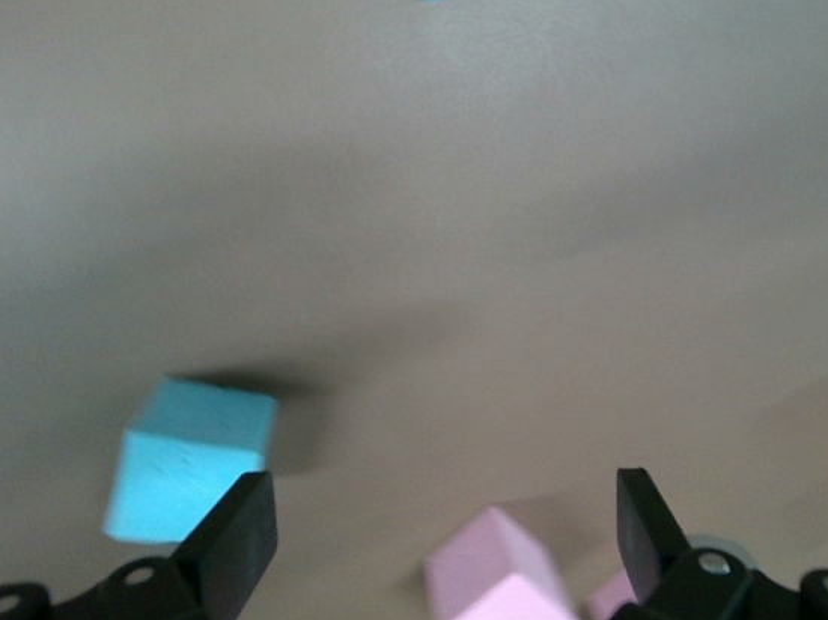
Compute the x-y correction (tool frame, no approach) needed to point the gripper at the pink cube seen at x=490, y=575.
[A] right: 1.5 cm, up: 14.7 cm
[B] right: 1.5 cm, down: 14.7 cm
B
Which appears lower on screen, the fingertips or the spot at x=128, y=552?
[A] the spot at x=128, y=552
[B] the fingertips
A
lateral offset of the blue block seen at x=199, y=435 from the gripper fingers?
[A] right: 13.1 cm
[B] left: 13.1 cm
B
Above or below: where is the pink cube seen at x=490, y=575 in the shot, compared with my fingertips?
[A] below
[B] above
A
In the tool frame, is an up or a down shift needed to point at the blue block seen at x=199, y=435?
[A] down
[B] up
A
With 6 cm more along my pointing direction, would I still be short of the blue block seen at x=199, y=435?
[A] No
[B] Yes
B
